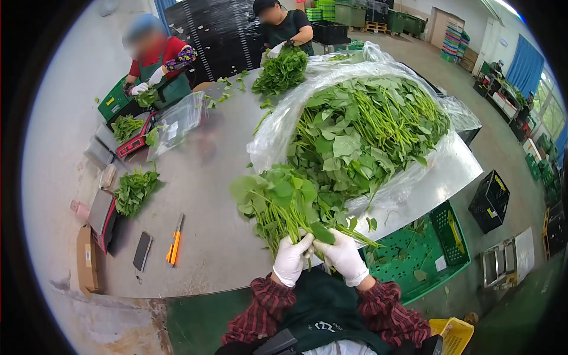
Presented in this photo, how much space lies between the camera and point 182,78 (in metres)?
0.97

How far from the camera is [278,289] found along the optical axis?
0.32 meters

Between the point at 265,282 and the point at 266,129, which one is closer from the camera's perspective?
the point at 265,282

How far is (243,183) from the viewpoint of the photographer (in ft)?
1.09

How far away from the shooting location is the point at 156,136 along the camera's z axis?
35.42 inches

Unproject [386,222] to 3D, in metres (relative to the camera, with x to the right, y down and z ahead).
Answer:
(0.277, 0.113, 0.528)

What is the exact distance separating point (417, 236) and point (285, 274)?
934 millimetres

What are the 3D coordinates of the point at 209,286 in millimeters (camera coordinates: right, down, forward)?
(-285, 315, 456)

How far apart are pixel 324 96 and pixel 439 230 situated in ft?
3.40

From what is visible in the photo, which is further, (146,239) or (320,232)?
(146,239)

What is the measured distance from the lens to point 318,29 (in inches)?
73.38

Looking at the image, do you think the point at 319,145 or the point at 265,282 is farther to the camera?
the point at 319,145

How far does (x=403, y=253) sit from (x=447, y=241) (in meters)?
0.32

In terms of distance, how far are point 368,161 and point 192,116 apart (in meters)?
1.00

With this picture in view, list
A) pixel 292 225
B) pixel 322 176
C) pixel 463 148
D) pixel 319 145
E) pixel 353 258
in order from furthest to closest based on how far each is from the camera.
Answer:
pixel 463 148 → pixel 322 176 → pixel 319 145 → pixel 292 225 → pixel 353 258

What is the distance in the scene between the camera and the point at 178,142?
0.81m

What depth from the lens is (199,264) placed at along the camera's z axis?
1.608 ft

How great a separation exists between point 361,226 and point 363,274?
0.794 feet

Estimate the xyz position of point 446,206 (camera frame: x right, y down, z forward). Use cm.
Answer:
(84.6, 11.6, 79.0)

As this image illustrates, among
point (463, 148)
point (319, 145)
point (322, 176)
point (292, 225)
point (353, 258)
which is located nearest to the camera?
point (353, 258)

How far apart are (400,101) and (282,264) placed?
0.56m

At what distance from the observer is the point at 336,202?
53.1cm

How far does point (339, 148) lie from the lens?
456mm
